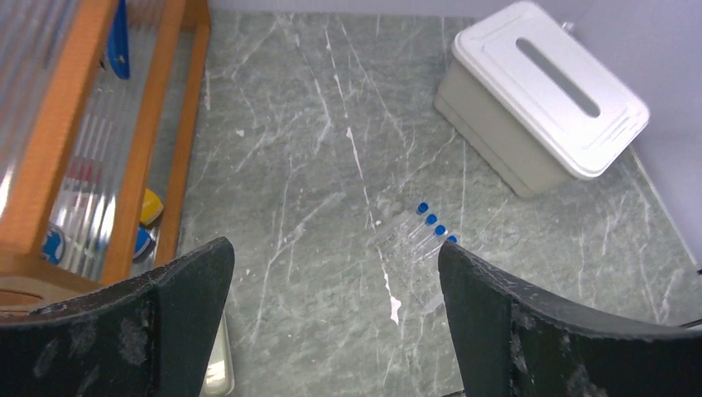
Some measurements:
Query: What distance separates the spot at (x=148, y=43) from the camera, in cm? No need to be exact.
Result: 42
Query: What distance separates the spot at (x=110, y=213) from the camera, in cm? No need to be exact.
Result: 33
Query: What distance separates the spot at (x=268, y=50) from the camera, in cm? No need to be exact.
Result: 64
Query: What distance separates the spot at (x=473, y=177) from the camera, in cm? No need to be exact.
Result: 63
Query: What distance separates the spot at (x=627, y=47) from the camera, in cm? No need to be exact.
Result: 79
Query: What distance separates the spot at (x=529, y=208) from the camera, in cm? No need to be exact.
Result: 63
